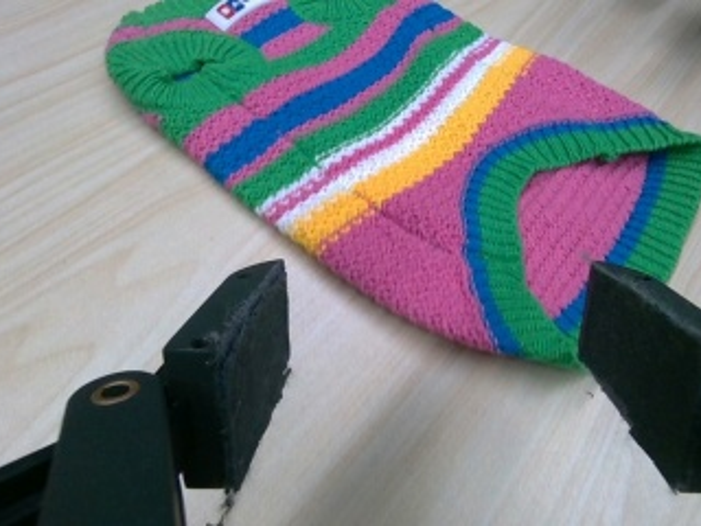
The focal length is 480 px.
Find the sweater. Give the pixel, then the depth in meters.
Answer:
(423,141), 0.206 meters

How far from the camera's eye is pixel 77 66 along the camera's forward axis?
0.762ft

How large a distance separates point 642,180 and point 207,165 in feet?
0.610

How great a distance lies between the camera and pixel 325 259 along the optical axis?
17.3 centimetres

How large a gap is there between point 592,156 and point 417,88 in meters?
0.085

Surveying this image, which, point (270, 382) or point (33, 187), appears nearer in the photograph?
point (270, 382)

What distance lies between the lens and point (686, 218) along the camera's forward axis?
0.607ft

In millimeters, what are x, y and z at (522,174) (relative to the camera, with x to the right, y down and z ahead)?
(73, -37, 195)

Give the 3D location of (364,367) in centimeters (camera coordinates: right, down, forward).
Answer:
(0.5, 3.5, 16.0)

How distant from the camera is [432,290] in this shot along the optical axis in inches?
6.39

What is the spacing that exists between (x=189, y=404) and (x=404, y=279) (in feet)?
0.341

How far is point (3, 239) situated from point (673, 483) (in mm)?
213

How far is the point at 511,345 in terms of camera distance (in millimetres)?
152

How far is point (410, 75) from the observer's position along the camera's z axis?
224 mm

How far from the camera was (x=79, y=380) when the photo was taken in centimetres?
15.7

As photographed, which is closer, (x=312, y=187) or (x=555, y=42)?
(x=312, y=187)

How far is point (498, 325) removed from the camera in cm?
15.5

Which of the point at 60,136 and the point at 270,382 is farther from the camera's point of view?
the point at 60,136
